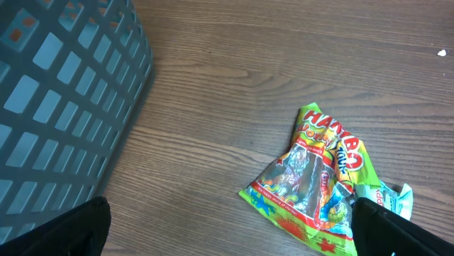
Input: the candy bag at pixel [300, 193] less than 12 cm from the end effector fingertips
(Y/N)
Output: N.
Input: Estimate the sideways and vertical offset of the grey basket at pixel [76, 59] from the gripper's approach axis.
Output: 13.2 cm left and 3.9 cm up.
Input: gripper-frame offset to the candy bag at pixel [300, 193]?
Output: 8.4 cm right, 11.2 cm down and 13.6 cm forward.
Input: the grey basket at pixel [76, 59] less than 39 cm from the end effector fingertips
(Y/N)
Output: Y.
